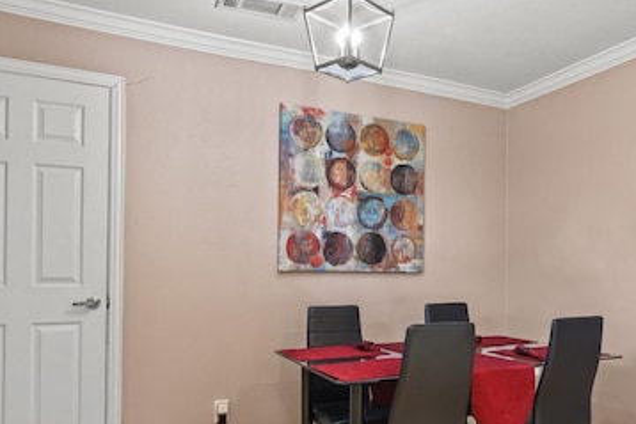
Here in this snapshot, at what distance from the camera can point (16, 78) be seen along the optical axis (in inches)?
124

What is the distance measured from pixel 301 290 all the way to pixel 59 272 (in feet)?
4.48

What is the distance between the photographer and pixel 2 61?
3119 millimetres

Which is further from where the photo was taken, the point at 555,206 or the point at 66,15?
the point at 555,206

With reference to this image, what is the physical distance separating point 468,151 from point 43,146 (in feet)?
9.13

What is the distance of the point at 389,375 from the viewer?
7.38 feet

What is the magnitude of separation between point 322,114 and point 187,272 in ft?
4.37

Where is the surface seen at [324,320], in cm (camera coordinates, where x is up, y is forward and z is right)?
(-63, 325, 4)

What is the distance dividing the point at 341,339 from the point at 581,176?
1926mm

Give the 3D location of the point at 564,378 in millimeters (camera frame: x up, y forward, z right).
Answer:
(-785, 2532, 1160)

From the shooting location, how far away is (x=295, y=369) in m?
3.58

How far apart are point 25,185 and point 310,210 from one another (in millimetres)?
1566

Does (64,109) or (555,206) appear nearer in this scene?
(64,109)

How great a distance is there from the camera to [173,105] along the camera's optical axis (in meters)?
3.47

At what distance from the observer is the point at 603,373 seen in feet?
11.0

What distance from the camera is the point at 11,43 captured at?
3.19 meters

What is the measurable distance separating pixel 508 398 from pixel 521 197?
7.20 ft

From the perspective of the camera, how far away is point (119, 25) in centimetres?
339

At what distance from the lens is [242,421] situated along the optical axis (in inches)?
134

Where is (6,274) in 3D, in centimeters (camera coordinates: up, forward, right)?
(-33, 302, -156)

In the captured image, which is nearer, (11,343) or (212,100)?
(11,343)
